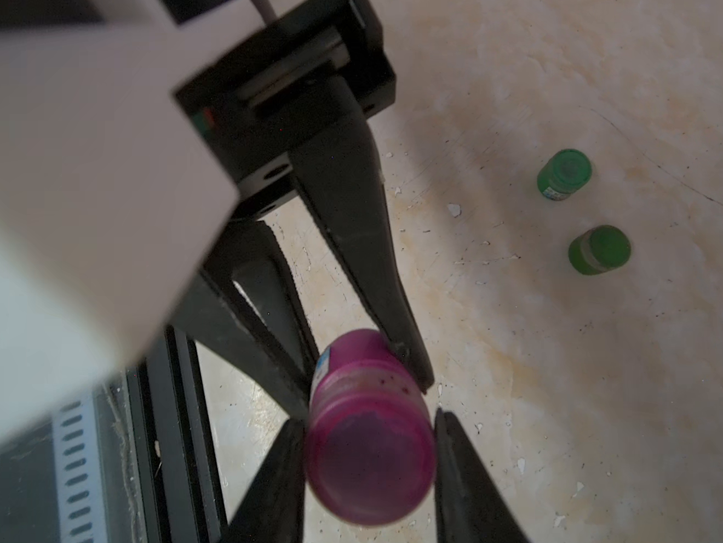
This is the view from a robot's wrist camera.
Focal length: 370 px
Input: If the green jar located at (x=602, y=249) stays put, which way does the magenta paint jar located at (x=372, y=441) go to reach it, right or left?
Options: left | right
Output: right
Input: Quick one: the magenta paint jar located at (x=372, y=441) narrower than 1.8 centimetres?
Options: No | Yes
Output: No
Input: Destination is the magenta paint jar located at (x=372, y=441). Moving the green jar located at (x=602, y=249) there: closer to the camera or farther from the camera?
Options: farther | closer
Output: closer
Input: To drag the green jar located at (x=602, y=249) across to the magenta paint jar located at (x=372, y=441), does it go up or down in the image?
Options: down | up
Output: down
